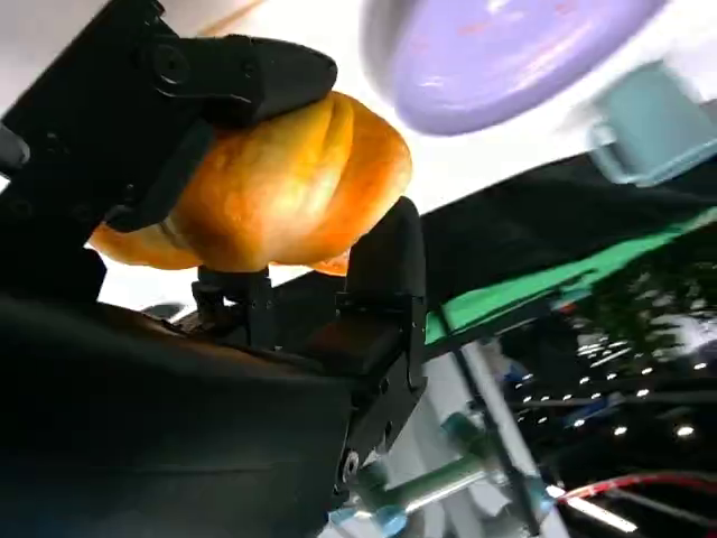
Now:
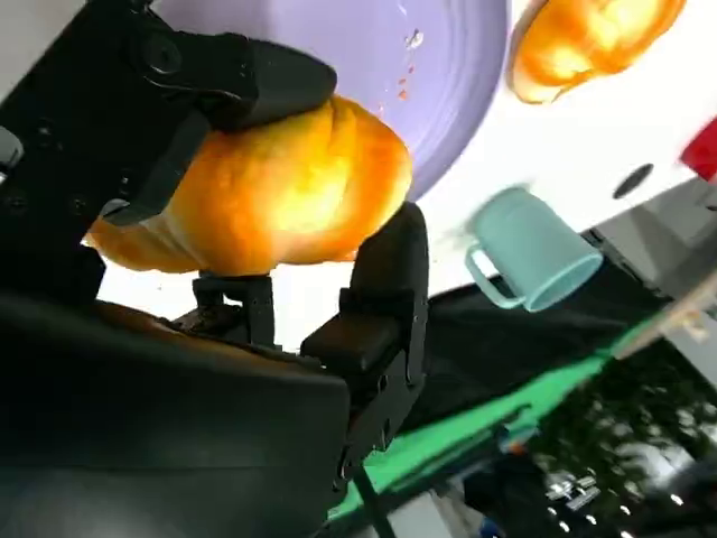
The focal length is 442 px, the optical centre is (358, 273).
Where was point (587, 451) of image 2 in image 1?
[626, 317]
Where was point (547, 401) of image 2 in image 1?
[608, 268]
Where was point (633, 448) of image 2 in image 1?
[670, 319]
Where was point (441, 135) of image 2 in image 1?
[618, 15]
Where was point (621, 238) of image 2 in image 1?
out of view
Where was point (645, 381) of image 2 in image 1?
[701, 257]
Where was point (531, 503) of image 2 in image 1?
[562, 357]
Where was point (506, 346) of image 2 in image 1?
[585, 215]
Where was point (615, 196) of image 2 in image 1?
out of view
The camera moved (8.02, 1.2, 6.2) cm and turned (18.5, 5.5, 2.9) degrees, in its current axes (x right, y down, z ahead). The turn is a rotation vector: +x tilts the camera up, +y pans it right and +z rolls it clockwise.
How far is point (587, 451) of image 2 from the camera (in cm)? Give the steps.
Match in image 1: (626, 317)
Lens distortion: small
With the camera's turn undone = (626, 317) rotated by (-18.5, -5.5, -2.9) degrees = (595, 451)
Shift in x = 595 - 587 = 8 px, too small to triangulate
Depth by eye ≈ 352.4 cm
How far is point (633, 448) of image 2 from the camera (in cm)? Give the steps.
Match in image 1: (670, 319)
Lens distortion: small
With the camera's turn undone = (670, 319) rotated by (-18.5, -5.5, -2.9) degrees = (638, 450)
Shift in x = 638 - 633 = 5 px, too small to triangulate
Depth by eye ≈ 339.4 cm
